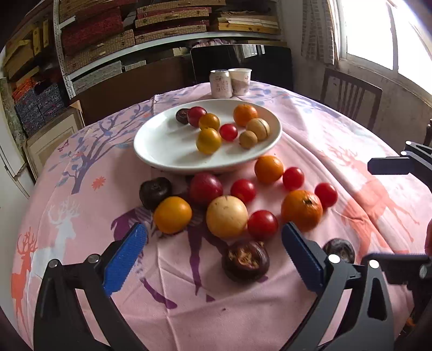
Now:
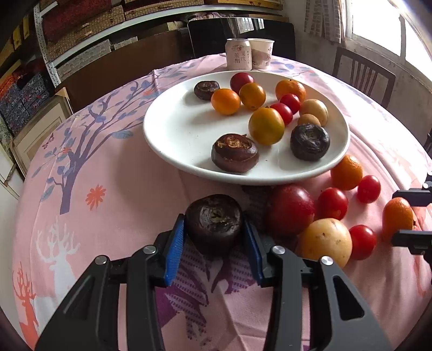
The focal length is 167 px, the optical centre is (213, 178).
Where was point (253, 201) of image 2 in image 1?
[190, 187]
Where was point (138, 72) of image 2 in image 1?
[145, 94]
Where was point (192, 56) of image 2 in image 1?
[193, 81]
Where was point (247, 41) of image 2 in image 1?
[227, 72]
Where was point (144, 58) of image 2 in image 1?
[151, 81]
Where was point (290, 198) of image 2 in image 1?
[200, 180]
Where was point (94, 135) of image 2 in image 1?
[102, 144]
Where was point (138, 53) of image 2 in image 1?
[146, 76]
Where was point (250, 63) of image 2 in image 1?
[229, 91]
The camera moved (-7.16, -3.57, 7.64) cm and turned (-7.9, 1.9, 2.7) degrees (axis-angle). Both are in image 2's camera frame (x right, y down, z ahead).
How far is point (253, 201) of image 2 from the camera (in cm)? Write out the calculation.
Match in image 1: (190, 187)
Lens distortion: small
Corrected for the turn = (190, 187) rotated by (7.9, -1.9, -2.7) degrees = (184, 165)
Parallax in x = 184 - 253 = -69 px
Pixels from centre = 184 - 213 = -29 px
Depth = (focal length · move right - pixels from centre · move ahead) / parallax = (167 · (-7.16) - (-29) · 7.64) / (-69) = (-1195.72 - (-221.56)) / (-69) = -974.16 / (-69) = 14.1 cm
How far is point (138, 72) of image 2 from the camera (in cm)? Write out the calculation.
Match in image 1: (145, 94)
Lens distortion: too large to triangulate
Depth ≈ 81.6 cm
